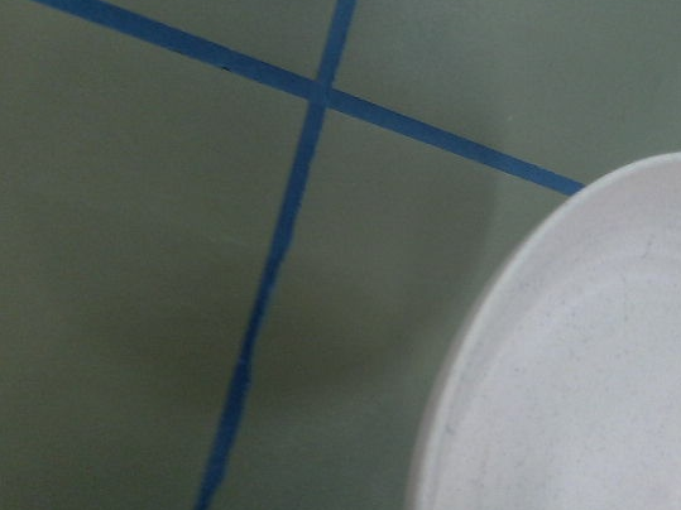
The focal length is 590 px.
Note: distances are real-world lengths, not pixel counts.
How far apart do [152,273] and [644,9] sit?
1.128 feet

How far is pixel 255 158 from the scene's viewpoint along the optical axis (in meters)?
0.28

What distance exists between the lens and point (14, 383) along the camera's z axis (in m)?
0.26

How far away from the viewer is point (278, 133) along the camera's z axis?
0.939ft

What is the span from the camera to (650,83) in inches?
14.95

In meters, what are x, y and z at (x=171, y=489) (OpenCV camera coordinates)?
(-0.081, 0.112, 0.286)

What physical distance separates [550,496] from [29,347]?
0.21 m

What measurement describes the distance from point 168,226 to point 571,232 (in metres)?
0.17

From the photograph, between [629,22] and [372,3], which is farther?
[629,22]

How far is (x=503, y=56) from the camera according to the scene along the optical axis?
0.33m

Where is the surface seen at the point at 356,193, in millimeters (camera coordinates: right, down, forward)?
(9, -32, 306)

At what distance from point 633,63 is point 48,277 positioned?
0.36m

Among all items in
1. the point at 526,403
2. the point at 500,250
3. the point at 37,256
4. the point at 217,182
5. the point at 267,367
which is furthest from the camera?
the point at 500,250

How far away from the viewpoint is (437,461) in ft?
0.53

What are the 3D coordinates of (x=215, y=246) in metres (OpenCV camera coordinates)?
(-0.059, -0.004, 0.281)

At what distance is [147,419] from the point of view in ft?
0.91

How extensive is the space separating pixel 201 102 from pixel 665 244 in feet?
0.66

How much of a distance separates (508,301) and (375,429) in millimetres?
175

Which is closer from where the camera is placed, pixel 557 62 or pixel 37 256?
pixel 37 256

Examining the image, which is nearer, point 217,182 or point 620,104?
point 217,182

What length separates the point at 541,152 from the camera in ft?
1.15

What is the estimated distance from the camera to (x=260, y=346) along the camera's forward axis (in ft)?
0.97

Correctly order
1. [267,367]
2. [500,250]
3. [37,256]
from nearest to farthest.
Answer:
[37,256] < [267,367] < [500,250]
